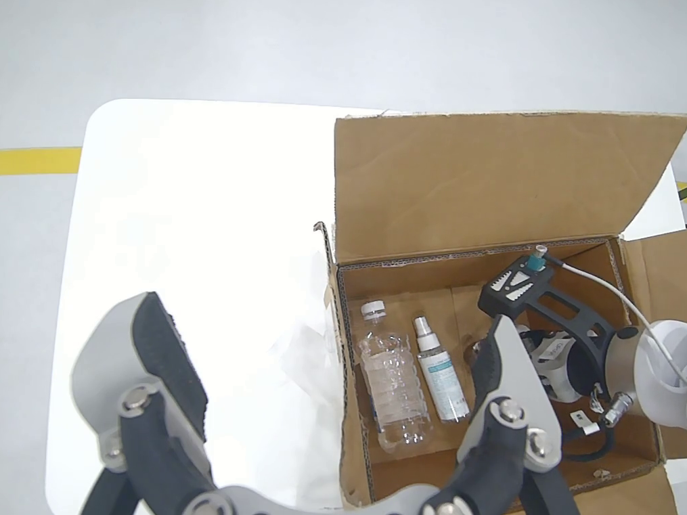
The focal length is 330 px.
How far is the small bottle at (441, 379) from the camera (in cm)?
41.3
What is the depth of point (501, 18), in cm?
137.6
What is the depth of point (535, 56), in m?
1.358
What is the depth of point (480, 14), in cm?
136.5
